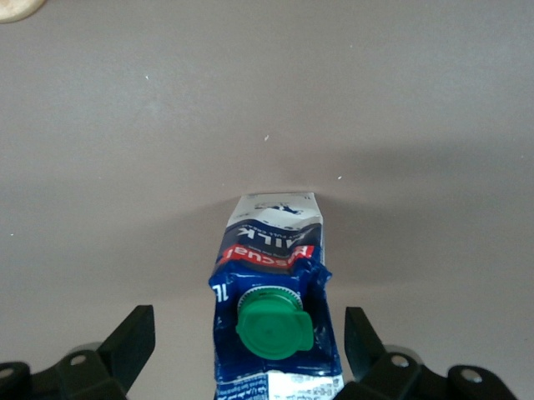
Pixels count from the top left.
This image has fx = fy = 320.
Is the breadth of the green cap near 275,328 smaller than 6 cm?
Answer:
Yep
